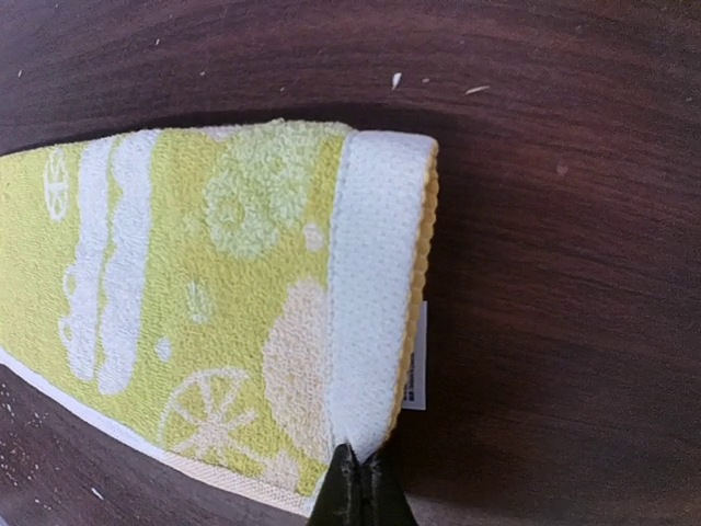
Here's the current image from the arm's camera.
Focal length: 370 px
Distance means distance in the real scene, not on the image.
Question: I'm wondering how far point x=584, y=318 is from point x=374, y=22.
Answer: 10.8 cm

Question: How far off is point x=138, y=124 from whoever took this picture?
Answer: 12.4 cm

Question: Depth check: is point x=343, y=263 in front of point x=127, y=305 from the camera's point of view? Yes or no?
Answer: yes

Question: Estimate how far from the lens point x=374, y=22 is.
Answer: 10.2 cm

